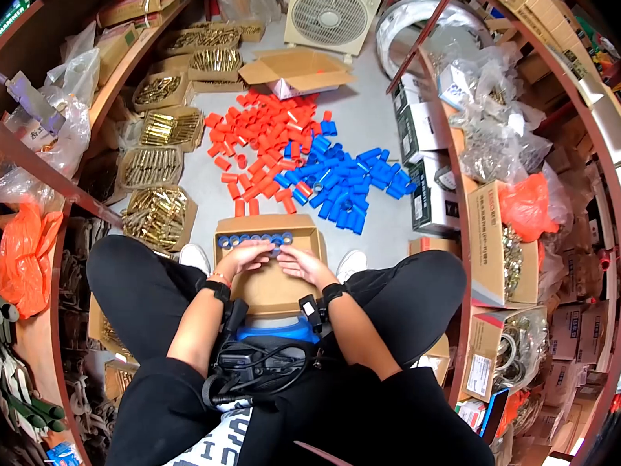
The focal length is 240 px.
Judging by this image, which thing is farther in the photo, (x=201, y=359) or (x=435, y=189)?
(x=435, y=189)

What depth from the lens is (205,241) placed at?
2.191ft

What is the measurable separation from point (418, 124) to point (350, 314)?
754mm

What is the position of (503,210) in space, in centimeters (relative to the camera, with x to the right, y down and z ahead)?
(44.4, -5.3, 42.0)

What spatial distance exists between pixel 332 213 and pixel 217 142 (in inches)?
17.56

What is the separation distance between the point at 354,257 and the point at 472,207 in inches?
14.51

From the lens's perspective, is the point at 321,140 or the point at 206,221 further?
the point at 321,140

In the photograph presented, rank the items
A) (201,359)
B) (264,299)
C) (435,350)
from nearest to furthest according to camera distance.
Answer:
(201,359) → (435,350) → (264,299)

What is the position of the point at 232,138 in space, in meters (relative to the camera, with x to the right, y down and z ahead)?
(-0.255, -0.317, 0.731)

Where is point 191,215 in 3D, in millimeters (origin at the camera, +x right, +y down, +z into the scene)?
(-347, -53, 647)

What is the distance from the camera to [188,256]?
605 mm

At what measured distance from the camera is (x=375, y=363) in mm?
277

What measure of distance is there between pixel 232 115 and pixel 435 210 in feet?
2.491

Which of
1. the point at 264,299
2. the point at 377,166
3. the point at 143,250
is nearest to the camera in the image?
the point at 143,250

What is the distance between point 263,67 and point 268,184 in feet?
1.412

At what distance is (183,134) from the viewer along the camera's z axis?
0.706m

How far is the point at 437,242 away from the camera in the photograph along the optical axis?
687 mm

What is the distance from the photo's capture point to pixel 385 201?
821 millimetres

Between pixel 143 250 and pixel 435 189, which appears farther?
pixel 435 189

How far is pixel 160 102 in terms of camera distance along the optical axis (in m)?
0.632

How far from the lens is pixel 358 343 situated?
0.314 metres

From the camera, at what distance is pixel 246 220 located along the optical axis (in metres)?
0.671

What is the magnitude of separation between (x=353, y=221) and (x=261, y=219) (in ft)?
0.937
